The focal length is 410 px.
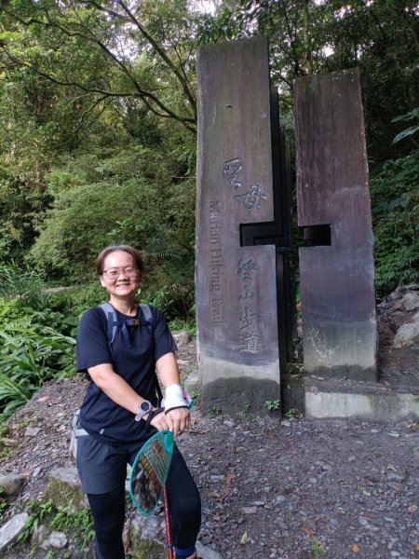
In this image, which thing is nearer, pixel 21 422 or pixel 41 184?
pixel 21 422

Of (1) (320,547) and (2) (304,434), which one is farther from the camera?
(2) (304,434)

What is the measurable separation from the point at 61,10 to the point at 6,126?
2.34 metres

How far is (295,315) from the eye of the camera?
4875 mm

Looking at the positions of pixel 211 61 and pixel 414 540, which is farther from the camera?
pixel 211 61

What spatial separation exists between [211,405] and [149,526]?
4.63 feet

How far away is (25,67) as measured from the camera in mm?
7387

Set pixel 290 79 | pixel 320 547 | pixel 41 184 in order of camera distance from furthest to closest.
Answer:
pixel 41 184
pixel 290 79
pixel 320 547

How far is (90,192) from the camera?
6.96 m

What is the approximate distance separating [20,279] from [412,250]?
6.85m

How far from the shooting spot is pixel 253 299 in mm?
3510

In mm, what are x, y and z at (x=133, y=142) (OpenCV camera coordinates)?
(-1862, -3369, 10070)

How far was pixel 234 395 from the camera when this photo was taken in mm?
3541

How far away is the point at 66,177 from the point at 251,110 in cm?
538

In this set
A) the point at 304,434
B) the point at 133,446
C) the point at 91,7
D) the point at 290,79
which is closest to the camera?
the point at 133,446

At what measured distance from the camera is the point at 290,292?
4.45m

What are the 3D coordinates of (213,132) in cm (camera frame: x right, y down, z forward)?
(4, -128, 358)

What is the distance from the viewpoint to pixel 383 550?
209 cm

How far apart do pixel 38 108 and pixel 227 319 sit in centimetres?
692

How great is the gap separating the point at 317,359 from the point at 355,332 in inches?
15.8

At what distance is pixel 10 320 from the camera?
623cm

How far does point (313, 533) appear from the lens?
2219 millimetres

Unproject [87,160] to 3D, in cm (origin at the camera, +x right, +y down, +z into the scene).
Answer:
(-231, -225, 780)
